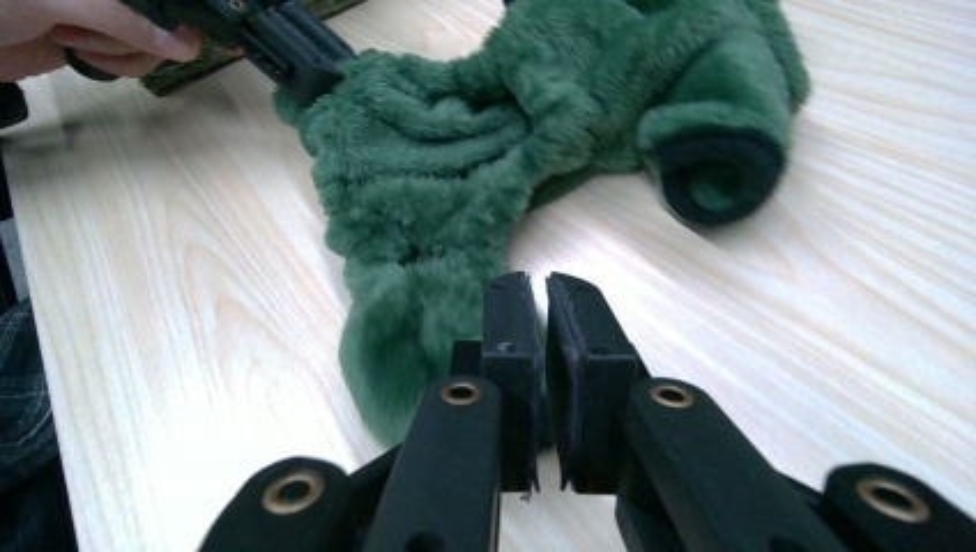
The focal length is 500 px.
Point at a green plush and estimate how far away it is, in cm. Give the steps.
Pixel: (604, 86)
Endpoints: (346, 263), (796, 50)
Span in the image = √((796 - 346)² + (263 - 50)²) = 498 px
Actual span ≈ 19.3 cm
Depth = focal length · actual span / span in the image = 500 · 19.3 / 498 = 19.4 cm
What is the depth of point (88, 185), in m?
0.270
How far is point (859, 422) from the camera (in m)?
0.147
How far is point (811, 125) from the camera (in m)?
0.221
